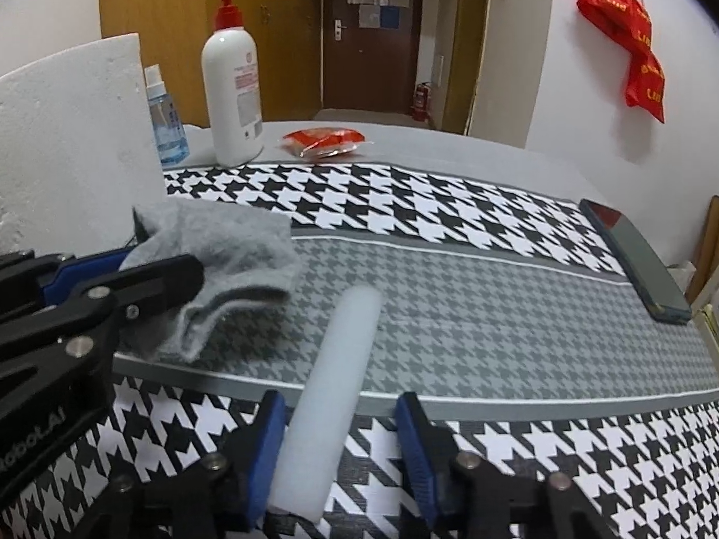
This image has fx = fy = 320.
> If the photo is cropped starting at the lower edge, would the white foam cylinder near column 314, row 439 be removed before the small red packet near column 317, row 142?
Yes.
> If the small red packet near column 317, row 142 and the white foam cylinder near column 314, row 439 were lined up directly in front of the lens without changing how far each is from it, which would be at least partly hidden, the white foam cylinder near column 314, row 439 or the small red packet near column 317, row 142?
The small red packet.
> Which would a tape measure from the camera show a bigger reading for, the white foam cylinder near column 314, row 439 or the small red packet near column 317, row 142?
The small red packet.
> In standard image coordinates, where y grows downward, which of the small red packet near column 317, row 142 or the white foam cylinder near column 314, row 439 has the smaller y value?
The small red packet.
